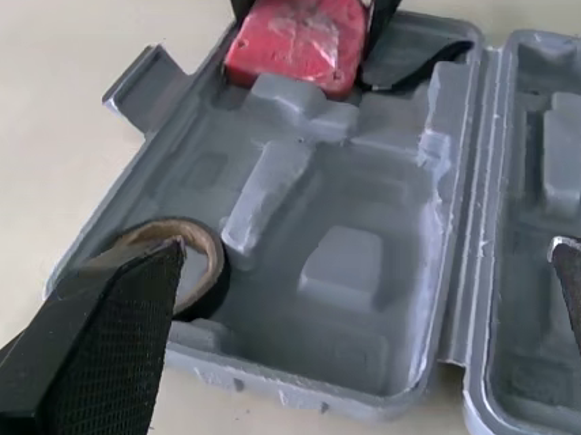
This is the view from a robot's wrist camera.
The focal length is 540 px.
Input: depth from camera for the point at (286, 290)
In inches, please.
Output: ~7.0 in
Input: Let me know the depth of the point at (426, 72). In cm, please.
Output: ~24.9 cm
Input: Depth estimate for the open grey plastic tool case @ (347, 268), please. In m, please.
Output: ~0.181 m
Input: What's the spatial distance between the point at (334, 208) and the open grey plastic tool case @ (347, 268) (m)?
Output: ~0.030 m
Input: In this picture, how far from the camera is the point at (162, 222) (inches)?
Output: ~7.4 in
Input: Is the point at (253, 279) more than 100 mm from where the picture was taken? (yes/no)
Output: Yes
